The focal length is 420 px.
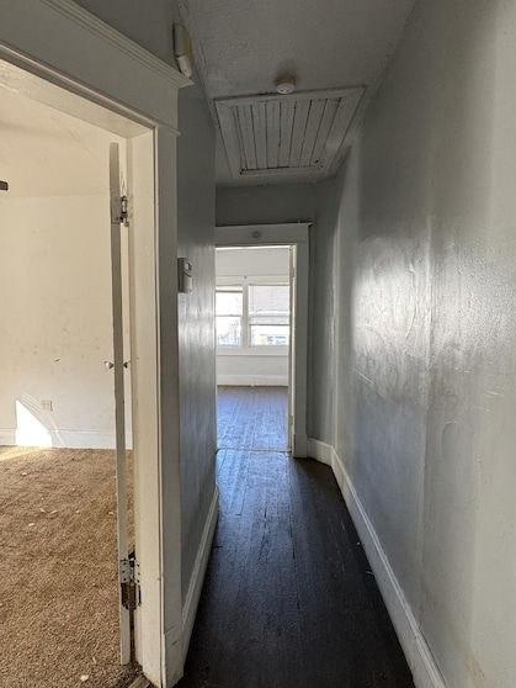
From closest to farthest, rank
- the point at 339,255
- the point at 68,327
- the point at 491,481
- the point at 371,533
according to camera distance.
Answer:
the point at 491,481, the point at 371,533, the point at 339,255, the point at 68,327

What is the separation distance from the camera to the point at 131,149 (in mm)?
1352

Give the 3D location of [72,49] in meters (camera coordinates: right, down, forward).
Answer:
(-0.48, -0.75, 1.03)

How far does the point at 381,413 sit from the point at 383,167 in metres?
1.22

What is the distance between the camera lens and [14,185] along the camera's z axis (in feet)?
12.0

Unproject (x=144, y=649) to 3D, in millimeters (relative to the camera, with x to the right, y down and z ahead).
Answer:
(-422, 1117, 1488)

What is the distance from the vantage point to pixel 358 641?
1.76 metres

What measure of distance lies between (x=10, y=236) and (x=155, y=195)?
3.54 metres

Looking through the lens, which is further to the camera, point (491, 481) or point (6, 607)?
point (6, 607)

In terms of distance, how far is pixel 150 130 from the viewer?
1311 millimetres

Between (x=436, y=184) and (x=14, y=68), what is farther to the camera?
(x=436, y=184)

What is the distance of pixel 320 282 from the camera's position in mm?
3916

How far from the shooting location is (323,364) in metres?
3.90

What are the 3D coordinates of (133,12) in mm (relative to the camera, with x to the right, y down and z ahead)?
(-382, -998, 1244)

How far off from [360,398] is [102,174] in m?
2.78

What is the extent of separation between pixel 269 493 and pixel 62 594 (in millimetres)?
1611

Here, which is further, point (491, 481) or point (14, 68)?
point (491, 481)

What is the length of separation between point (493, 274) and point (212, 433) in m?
2.06

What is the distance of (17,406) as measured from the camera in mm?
4204

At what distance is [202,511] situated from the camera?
86.6 inches

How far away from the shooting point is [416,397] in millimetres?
1651

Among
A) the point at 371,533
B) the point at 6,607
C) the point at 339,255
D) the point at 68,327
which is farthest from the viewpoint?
the point at 68,327

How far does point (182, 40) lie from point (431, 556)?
1.97 m
